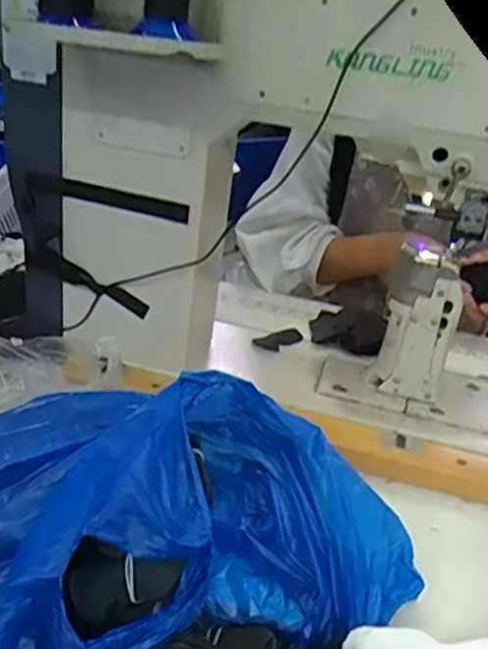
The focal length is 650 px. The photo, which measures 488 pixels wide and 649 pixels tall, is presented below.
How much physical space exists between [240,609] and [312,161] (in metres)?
0.71

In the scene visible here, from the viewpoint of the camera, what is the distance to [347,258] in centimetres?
103.3

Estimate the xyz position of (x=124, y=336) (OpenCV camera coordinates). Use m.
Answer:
(-0.139, 0.015, 0.743)

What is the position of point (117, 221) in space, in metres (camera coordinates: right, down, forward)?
(-0.134, -0.107, 0.686)

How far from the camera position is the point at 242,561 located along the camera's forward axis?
56.0 cm

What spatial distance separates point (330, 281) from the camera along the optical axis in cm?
107.3

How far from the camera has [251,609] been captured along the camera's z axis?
520mm

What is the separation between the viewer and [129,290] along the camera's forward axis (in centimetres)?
71.6

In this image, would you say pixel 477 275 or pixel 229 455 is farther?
pixel 477 275

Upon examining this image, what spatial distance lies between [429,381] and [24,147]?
518mm

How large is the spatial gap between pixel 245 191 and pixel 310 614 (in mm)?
719

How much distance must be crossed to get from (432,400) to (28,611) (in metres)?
0.49

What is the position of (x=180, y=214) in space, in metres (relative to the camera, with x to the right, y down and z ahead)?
(-0.066, -0.111, 0.675)

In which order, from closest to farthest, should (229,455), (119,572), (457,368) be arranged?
(119,572) < (229,455) < (457,368)

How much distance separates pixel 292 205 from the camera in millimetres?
1048

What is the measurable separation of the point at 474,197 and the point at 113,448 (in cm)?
39.7

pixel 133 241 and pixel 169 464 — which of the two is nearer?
pixel 169 464

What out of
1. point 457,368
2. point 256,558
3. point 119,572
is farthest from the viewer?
point 457,368

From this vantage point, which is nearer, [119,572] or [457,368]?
[119,572]

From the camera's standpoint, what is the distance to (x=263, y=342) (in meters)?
0.85

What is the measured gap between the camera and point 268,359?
0.83m

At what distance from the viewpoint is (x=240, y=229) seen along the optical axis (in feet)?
3.42

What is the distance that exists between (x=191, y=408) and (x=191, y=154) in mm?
253
